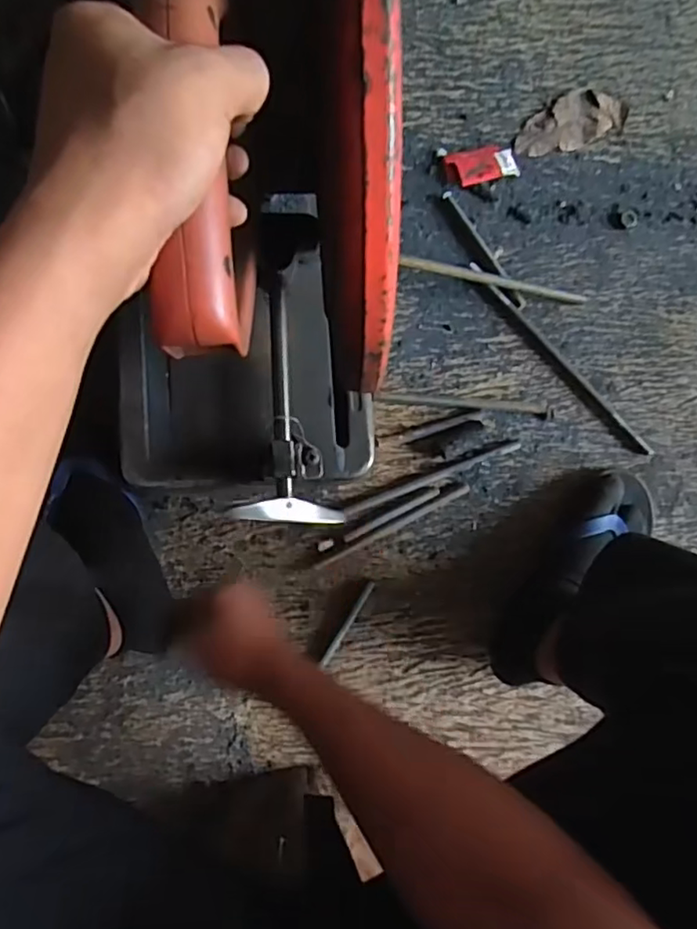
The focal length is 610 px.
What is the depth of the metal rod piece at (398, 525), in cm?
68.0
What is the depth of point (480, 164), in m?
0.708
